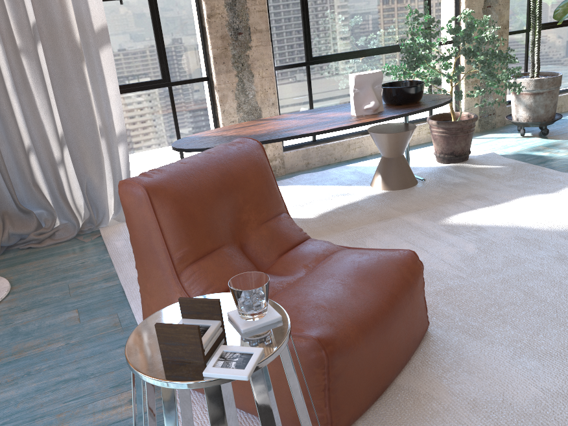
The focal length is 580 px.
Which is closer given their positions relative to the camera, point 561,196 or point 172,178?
point 172,178

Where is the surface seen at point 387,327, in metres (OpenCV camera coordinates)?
(0.34, 0.38, 1.88)

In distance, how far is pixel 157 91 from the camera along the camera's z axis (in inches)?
161

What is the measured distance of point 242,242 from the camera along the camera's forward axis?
219 cm

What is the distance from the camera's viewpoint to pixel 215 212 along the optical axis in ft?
6.78

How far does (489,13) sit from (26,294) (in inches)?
166

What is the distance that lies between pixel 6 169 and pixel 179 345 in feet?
9.34

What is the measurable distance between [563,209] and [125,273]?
246cm

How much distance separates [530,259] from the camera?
8.92 feet

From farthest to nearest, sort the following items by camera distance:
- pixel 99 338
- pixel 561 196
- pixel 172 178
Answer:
pixel 561 196
pixel 99 338
pixel 172 178

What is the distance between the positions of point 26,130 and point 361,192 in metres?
2.18

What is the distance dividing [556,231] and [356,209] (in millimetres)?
1160

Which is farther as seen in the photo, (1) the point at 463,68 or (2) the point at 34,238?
(1) the point at 463,68

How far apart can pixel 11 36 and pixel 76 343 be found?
194cm

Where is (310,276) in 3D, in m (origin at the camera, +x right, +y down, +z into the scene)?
(0.09, 0.23, 2.04)

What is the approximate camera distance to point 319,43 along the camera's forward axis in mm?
4476

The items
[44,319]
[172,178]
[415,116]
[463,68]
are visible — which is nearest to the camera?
[172,178]

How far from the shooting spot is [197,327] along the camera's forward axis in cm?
111

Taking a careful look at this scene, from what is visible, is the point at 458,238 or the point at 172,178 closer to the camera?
the point at 172,178

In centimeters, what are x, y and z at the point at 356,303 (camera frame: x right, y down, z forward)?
(24, 29, 186)

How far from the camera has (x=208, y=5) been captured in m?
3.98

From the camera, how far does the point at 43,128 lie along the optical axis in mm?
3529

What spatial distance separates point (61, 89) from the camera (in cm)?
349
